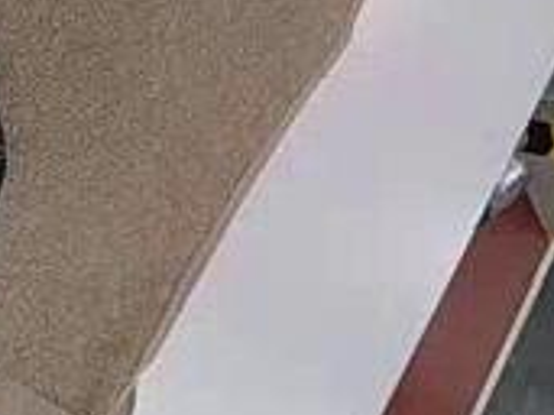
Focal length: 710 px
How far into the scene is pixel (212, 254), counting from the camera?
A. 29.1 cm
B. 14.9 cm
A
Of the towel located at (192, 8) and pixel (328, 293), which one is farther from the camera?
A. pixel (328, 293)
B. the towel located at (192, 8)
A
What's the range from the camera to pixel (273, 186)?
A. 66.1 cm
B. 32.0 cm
B
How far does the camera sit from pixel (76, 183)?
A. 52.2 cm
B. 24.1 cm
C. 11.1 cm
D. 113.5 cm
B
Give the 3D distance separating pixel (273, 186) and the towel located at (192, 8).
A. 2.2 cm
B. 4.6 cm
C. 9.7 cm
C
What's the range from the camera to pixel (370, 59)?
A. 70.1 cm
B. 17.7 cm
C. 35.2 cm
C
